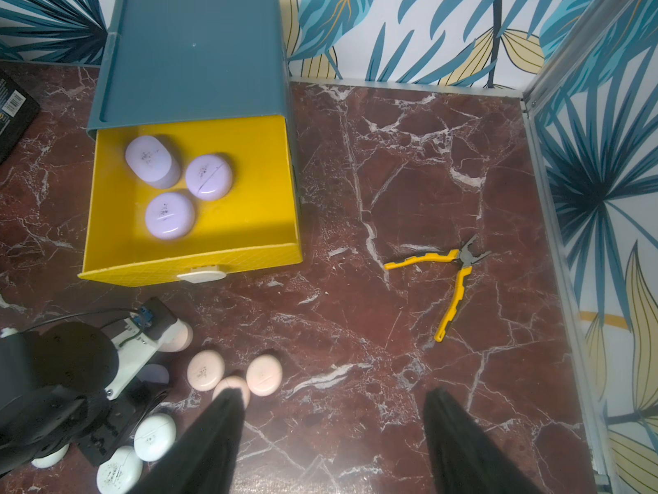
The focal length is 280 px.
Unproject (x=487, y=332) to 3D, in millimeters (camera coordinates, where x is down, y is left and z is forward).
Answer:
(123, -244, 426)

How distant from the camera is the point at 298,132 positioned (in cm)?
53.9

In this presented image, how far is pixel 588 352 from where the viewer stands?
1.514 feet

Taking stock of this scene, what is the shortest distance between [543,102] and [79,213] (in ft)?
3.04

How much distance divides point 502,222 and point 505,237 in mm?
26

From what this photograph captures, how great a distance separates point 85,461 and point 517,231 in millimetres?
719

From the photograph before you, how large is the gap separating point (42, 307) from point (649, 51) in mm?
966

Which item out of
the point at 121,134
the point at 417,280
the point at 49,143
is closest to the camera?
the point at 121,134

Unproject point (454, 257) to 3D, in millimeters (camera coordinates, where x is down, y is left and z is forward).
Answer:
(15, -203, 446)

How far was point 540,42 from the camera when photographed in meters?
0.51

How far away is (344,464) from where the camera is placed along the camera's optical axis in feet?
1.22

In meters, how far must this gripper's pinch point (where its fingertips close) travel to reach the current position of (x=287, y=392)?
0.34

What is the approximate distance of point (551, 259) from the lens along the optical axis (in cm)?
46.3

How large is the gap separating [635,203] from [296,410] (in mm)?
563

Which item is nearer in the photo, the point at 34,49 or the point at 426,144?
the point at 426,144

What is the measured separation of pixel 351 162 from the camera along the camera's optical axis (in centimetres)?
51.8

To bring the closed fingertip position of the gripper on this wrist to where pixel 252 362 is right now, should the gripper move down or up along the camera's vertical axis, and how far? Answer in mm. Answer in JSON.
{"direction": "down", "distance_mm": 103}

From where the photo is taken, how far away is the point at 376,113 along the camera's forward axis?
55.5 centimetres

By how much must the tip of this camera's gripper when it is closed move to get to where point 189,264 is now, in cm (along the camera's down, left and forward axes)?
(-3.4, 12.8, 15.7)

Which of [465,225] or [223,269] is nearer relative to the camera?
[223,269]

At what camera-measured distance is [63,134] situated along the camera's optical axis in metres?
0.53

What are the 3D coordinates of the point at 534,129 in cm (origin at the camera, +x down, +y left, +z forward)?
(-22.8, -42.7, 56.6)

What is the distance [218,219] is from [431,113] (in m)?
0.47

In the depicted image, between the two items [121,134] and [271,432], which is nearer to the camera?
[121,134]

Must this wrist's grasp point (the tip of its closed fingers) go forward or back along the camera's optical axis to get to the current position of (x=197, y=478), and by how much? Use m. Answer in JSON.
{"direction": "back", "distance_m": 0.029}

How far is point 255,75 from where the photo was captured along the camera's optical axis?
0.29 m

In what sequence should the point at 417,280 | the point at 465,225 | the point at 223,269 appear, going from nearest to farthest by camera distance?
1. the point at 223,269
2. the point at 417,280
3. the point at 465,225
